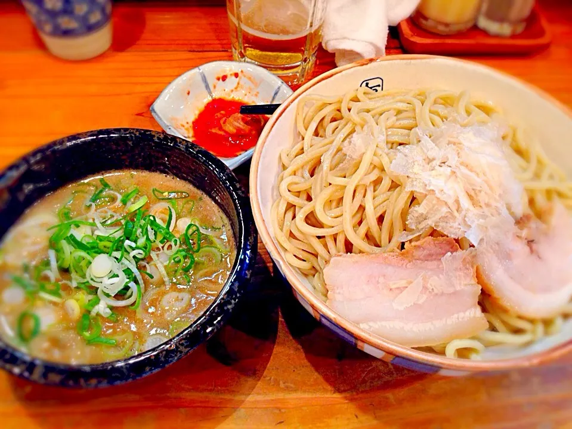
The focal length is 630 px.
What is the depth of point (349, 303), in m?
0.336
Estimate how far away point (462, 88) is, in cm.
41.4
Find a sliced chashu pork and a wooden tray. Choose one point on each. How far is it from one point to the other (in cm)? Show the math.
Sliced chashu pork: at (410, 292), depth ~ 33.8 cm
Wooden tray: at (476, 40), depth ~ 50.0 cm
Difference in the image plane ~ 19.9 cm
Depth difference = 50.0 - 33.8 = 16.2 cm
Straight-line distance = sqrt(difference in the image plane**2 + depth difference**2) = sqrt(19.9**2 + 16.2**2) = 25.7 cm
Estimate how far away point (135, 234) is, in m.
0.344
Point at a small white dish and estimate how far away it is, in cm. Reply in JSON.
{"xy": [212, 87], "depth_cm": 46.6}
